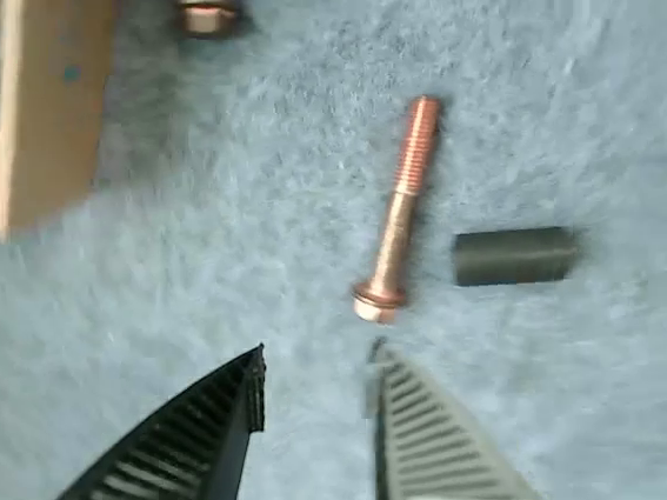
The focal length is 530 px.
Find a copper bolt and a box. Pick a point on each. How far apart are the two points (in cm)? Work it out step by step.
Copper bolt: pixel (378, 297), depth ~ 18.9 cm
Box: pixel (9, 177), depth ~ 14.3 cm
Difference in the image plane ~ 11.2 cm
Depth difference = 18.9 - 14.3 = 4.6 cm
Distance = sqrt(difference in the image plane**2 + depth difference**2) = sqrt(11.2**2 + 4.6**2) = 12.1 cm
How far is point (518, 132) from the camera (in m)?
0.168
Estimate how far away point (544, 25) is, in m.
0.156
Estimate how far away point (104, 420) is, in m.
0.237
